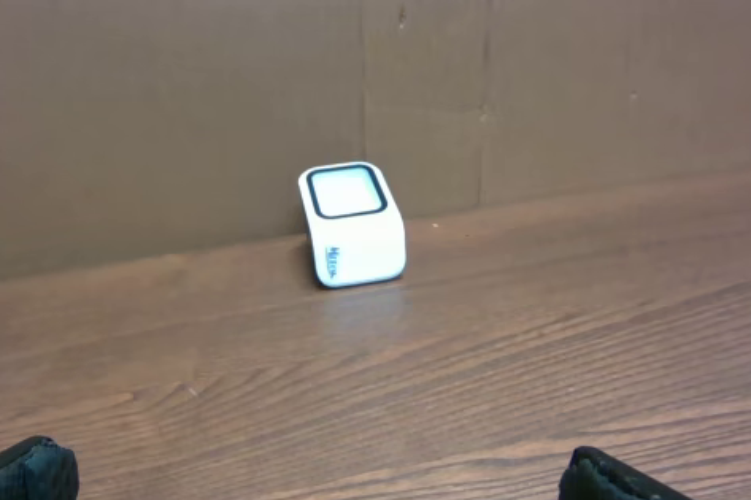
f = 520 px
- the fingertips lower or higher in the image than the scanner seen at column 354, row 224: lower
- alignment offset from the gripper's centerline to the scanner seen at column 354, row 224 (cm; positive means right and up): +4.0, -9.0
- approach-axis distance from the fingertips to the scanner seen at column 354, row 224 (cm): 39.6
